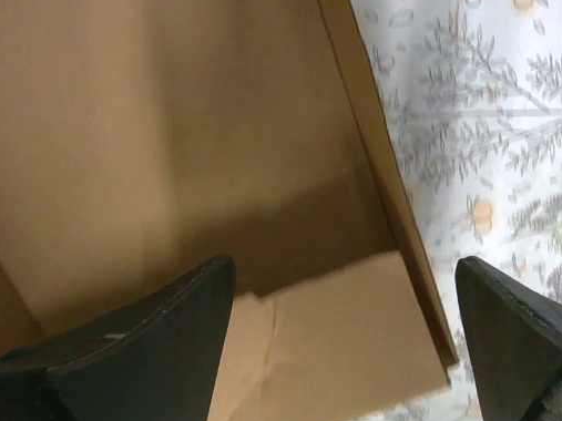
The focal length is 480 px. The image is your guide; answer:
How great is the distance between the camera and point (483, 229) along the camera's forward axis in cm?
22.8

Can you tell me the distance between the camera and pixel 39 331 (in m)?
0.251

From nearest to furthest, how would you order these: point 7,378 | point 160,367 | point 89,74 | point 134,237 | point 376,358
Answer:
point 7,378 < point 160,367 < point 376,358 < point 89,74 < point 134,237

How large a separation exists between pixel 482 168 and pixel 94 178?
0.587 ft

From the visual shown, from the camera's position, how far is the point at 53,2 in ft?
0.675

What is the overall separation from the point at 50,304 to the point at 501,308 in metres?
0.217

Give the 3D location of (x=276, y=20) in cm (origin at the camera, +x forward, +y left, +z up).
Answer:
(20.3, 0.1, 8.0)

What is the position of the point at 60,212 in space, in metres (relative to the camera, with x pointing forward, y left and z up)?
(0.233, 0.099, -0.001)

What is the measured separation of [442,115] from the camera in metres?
0.212

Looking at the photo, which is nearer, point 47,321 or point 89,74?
point 89,74

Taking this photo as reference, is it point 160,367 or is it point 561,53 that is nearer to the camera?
point 160,367

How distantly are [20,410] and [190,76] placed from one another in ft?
0.568

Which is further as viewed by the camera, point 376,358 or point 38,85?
point 38,85

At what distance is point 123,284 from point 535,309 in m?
0.198

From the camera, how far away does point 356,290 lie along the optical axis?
0.603 feet

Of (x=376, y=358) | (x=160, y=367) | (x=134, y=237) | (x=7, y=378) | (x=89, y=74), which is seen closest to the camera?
(x=7, y=378)

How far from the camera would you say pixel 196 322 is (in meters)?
0.117

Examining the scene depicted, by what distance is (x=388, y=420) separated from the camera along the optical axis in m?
0.263

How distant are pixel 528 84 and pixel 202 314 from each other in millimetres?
177

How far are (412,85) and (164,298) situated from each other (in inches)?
5.91

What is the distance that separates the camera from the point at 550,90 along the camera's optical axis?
0.674ft

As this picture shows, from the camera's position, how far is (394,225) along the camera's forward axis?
0.703ft

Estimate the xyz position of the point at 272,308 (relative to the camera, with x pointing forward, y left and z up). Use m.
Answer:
(0.189, 0.003, -0.038)
